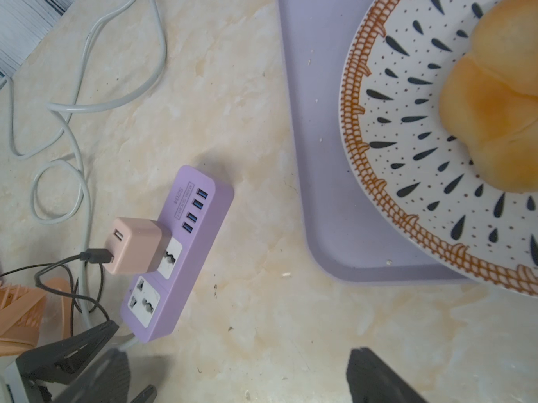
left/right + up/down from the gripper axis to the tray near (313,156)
Right by 59 mm / up by 21 mm
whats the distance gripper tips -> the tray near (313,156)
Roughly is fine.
Roughly 154 mm
